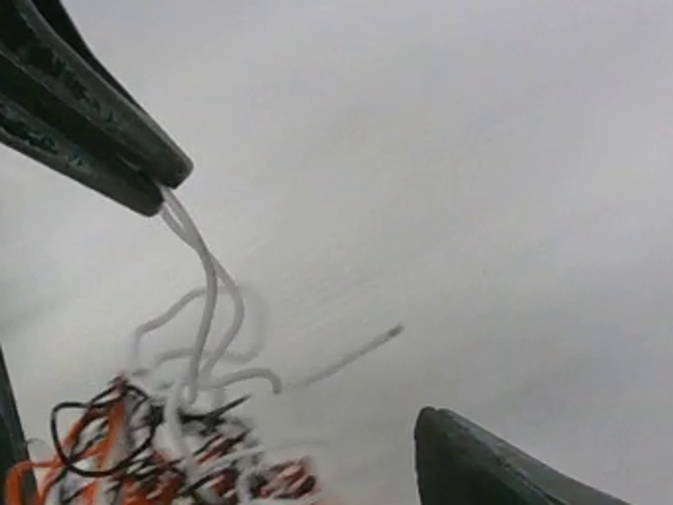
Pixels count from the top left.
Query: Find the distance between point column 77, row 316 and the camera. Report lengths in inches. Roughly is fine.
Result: The depth is 16 in.
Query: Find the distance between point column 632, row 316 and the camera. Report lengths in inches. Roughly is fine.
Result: The depth is 13 in.
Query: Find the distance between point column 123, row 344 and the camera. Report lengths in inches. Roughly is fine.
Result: The depth is 15 in.
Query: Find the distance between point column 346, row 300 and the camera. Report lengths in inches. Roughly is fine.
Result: The depth is 14 in.
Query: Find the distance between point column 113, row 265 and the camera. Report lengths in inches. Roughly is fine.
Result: The depth is 16 in.
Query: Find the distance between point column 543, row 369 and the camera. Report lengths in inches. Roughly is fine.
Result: The depth is 13 in.
